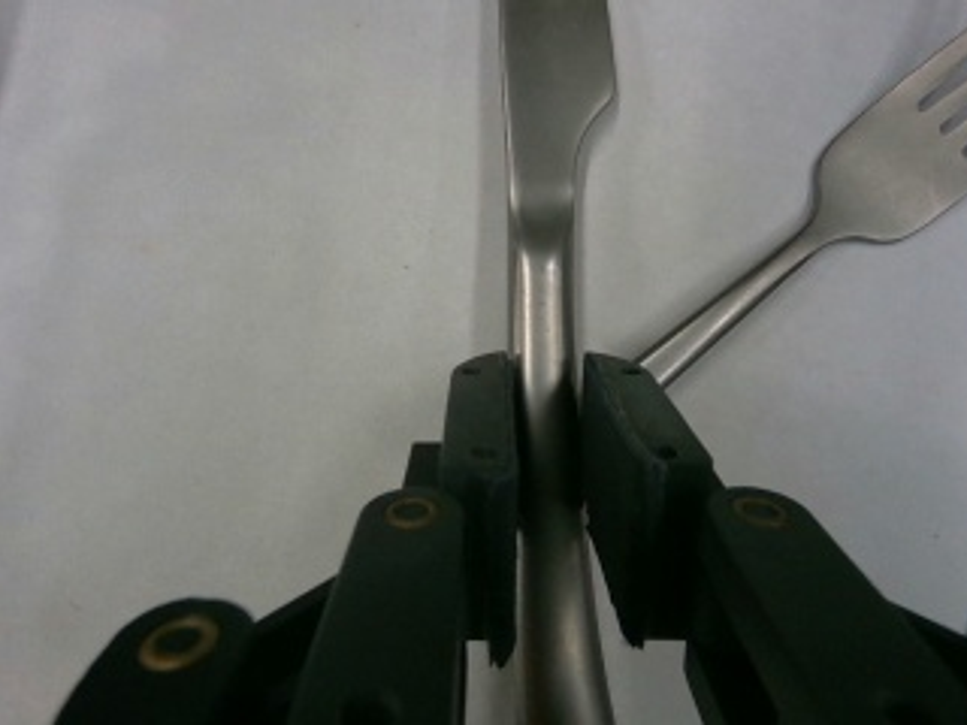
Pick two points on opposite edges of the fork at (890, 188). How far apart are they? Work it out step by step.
Real size ≈ 2.2 cm
Edges: (846, 132), (921, 226)
Size in the image = sqrt((921 - 846)^2 + (226 - 132)^2) = 120 px
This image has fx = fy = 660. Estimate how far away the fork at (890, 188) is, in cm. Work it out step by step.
Distance = focal length * real size / size in the image = 660 * 2.2 / 120 = 12.1 cm
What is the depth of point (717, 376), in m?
0.12
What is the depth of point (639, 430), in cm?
7.7
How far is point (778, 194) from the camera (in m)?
0.12
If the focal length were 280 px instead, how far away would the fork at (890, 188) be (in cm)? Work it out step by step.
Distance = focal length * real size / size in the image = 280 * 2.2 / 120 = 5.1 cm
